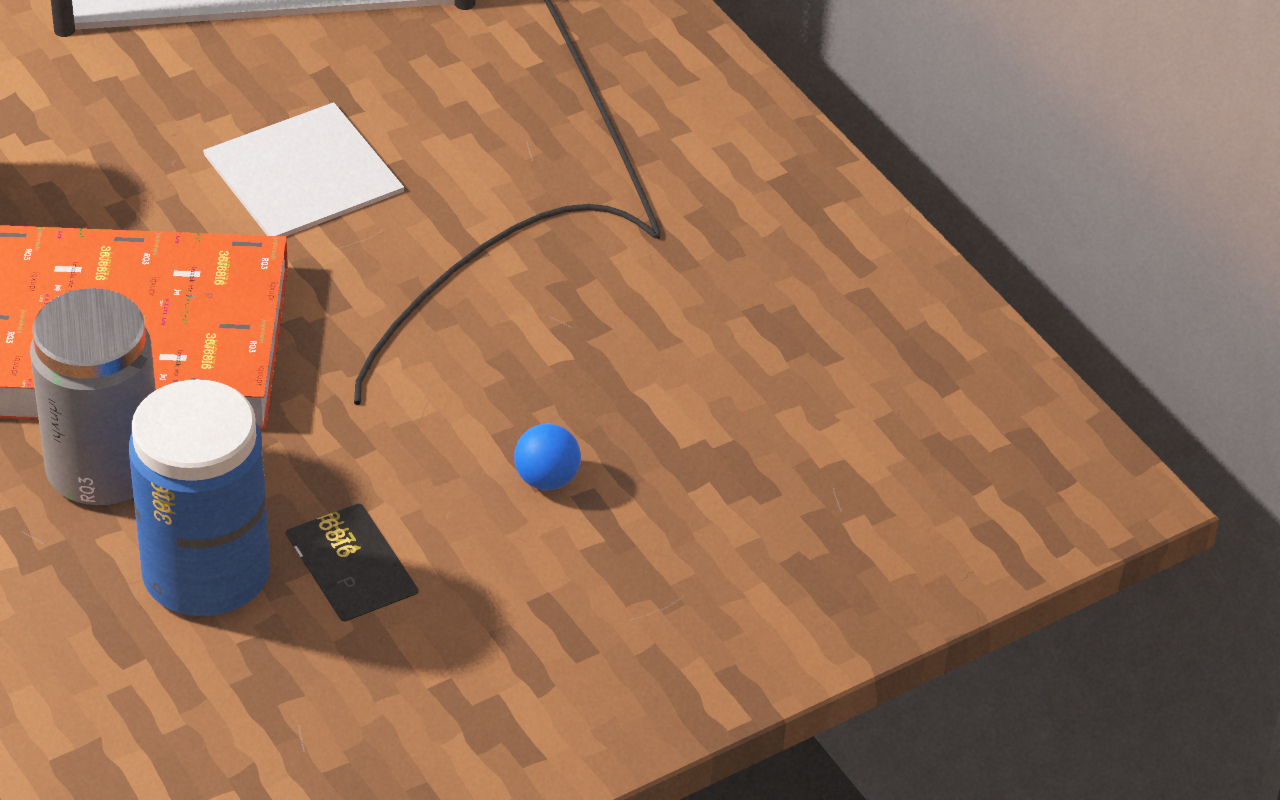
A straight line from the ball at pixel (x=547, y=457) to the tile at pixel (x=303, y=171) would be 0.35 m long.
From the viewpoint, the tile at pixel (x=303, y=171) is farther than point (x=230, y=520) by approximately 0.34 m.
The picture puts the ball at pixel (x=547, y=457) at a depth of 2.28 m.
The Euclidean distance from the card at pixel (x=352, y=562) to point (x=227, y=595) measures 0.09 m.
